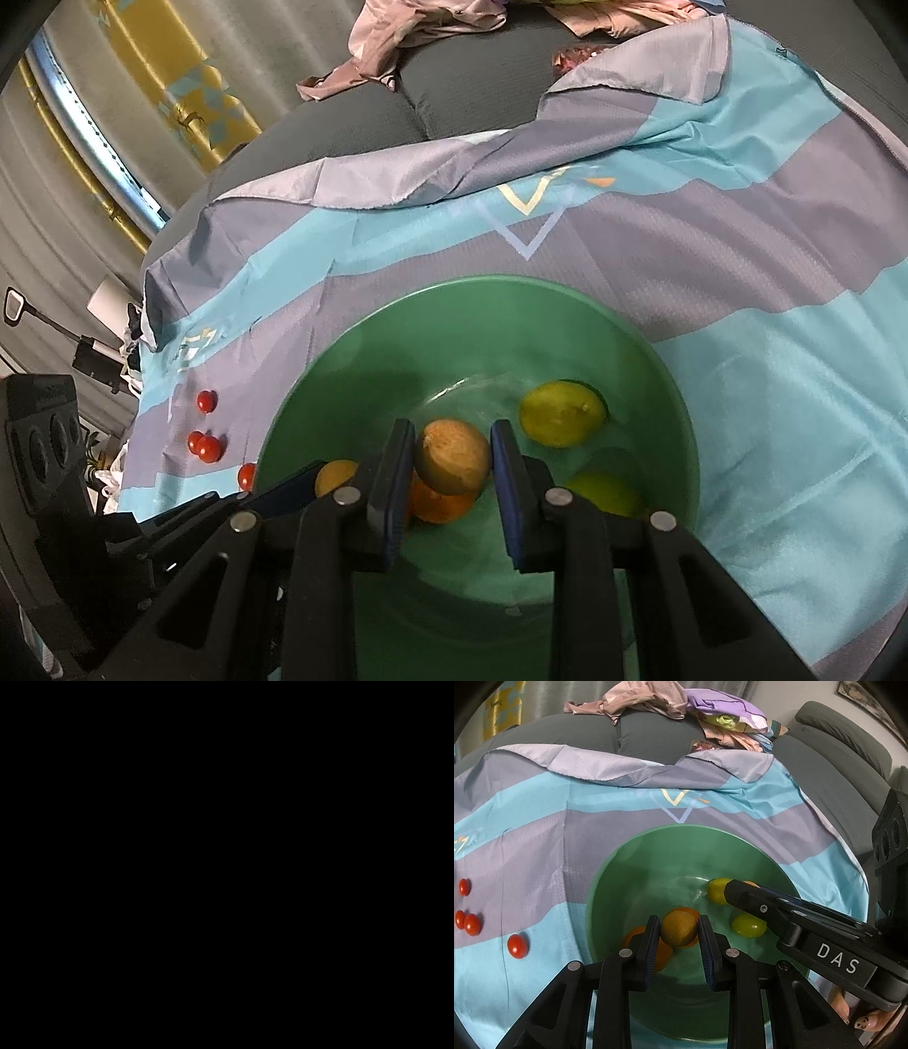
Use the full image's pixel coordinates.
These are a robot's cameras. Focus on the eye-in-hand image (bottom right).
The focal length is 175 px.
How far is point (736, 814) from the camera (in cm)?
38.5
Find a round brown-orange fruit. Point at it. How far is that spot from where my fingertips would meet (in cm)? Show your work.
Where the fingertips would meet: at (679, 920), depth ~ 13.1 cm
Round brown-orange fruit: at (678, 930), depth ~ 10.8 cm
Ahead = object depth - fingertip depth = 10.8 - 13.1 = -2.3 cm
Right of the fingertips ~ -0.1 cm
Down from the fingertips ~ 0.1 cm
Total distance = sqrt(ahead**2 + right**2 + down**2) = sqrt((-2.3)**2 + (-0.1)**2 + 0.1**2) = 2.3 cm
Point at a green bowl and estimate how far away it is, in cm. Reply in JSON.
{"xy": [681, 828], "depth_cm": 18.0}
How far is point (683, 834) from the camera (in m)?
0.187
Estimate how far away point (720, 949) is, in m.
0.084
